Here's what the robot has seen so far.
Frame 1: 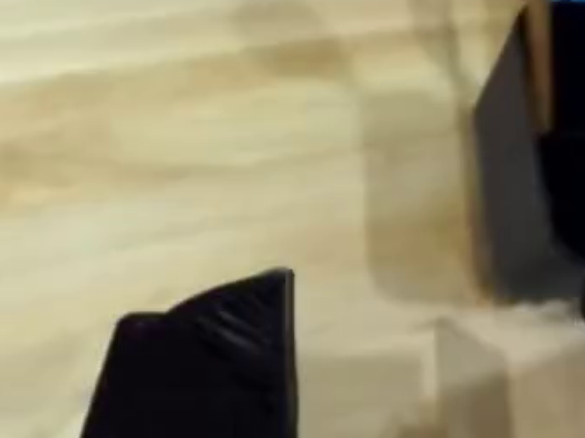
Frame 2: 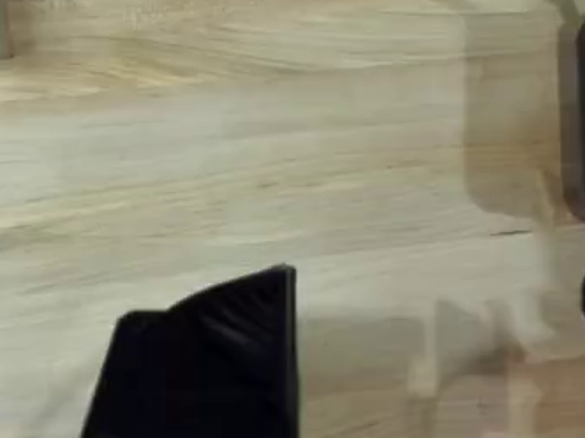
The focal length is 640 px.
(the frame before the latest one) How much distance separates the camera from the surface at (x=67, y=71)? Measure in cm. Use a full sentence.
Seen from the camera, the surface at (x=67, y=71) lies at a depth of 46.8 cm.
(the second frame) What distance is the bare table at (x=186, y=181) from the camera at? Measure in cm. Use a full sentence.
From the lens, the bare table at (x=186, y=181) is about 45.3 cm away.
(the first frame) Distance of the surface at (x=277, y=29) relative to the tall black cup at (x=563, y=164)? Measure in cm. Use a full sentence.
The vector from the tall black cup at (x=563, y=164) to the surface at (x=277, y=29) has a length of 24.3 cm.
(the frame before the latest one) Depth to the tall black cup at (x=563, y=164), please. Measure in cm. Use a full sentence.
The scene depth at the tall black cup at (x=563, y=164) is 35.6 cm.
